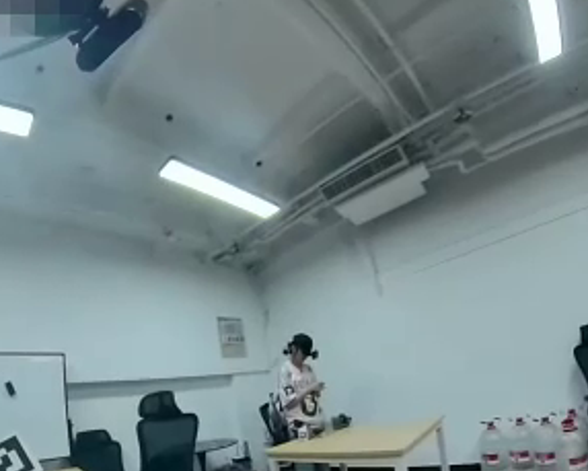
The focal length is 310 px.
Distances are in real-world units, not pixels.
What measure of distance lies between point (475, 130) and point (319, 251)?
2.377 metres

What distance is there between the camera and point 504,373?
2587 millimetres

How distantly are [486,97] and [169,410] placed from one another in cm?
392.4

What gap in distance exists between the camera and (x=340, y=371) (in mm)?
3658

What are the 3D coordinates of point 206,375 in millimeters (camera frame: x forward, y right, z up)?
(3437, -1067, -1686)

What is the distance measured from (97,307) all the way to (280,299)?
258.1 cm

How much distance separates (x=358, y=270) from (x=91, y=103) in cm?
333.1

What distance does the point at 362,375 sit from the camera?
136.41 inches

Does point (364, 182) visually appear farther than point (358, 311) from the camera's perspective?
No

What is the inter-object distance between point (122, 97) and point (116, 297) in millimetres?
1992

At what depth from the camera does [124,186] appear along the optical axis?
3.076 metres

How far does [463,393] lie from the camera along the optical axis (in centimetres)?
274.4

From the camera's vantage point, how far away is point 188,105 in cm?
269.3

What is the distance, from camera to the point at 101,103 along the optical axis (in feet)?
7.694

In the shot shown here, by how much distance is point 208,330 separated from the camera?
378.6 cm

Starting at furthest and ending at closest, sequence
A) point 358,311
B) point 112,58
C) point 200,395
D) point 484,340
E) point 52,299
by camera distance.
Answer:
point 358,311 → point 200,395 → point 484,340 → point 52,299 → point 112,58

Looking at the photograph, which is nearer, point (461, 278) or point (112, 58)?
point (112, 58)

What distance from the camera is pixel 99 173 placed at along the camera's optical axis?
2831mm

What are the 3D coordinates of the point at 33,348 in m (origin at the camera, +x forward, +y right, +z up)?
(2.115, -2.367, -0.883)

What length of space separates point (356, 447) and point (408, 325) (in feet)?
6.712

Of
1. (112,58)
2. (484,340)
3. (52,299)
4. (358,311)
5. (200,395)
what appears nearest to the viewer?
(112,58)

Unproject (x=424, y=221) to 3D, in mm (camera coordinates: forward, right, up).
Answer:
(3609, 1489, 209)
